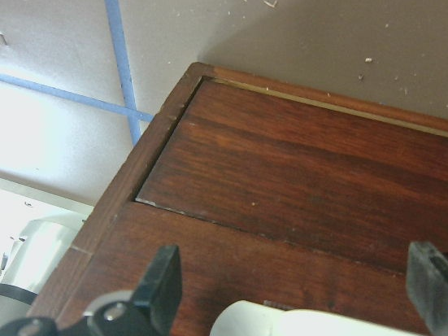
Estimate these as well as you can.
end effector to the drawer @ (x=325, y=186) axial:
0.047 meters
fingertip-to-drawer @ (x=325, y=186) lateral offset:
0.019 meters to the right
finger-to-white bar handle @ (x=272, y=330) gap:
0.035 meters
